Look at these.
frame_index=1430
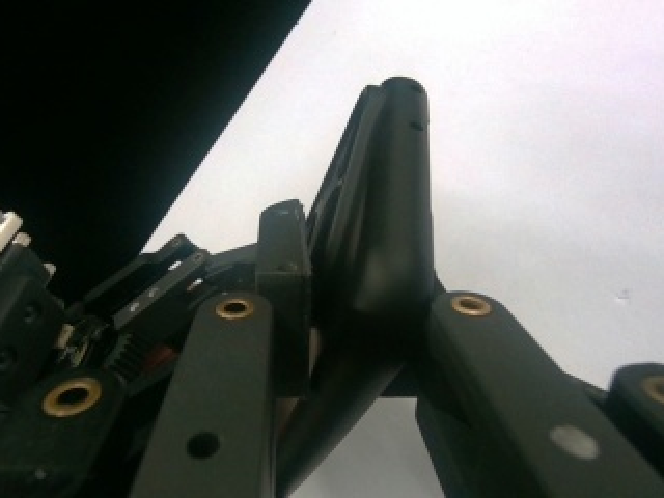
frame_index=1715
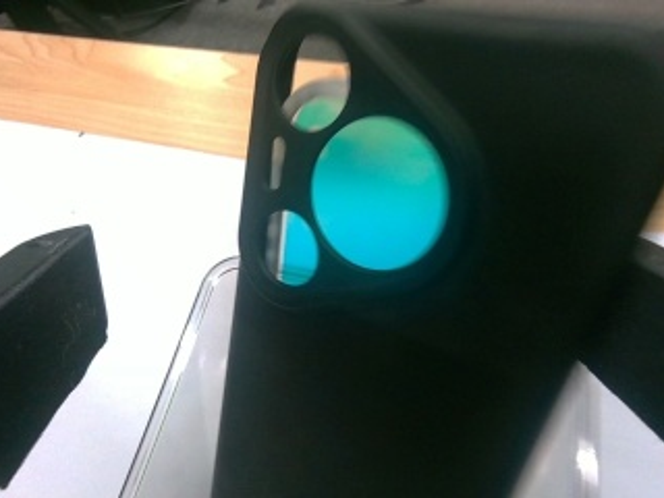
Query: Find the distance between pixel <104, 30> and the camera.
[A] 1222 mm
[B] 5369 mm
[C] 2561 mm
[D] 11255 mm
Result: A
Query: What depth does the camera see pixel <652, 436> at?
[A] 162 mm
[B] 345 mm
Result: A
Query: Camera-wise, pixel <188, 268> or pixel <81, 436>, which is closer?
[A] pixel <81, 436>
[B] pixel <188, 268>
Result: A
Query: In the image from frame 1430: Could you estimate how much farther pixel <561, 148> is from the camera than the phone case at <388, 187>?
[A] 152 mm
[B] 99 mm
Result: A
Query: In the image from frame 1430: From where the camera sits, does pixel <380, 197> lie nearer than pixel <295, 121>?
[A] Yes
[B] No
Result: A
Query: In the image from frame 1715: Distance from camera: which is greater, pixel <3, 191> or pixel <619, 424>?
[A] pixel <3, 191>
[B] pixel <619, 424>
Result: A
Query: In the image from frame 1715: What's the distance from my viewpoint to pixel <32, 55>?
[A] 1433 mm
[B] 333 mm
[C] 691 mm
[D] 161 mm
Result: B
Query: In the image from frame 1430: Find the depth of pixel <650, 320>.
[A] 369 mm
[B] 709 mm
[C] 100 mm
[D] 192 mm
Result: D
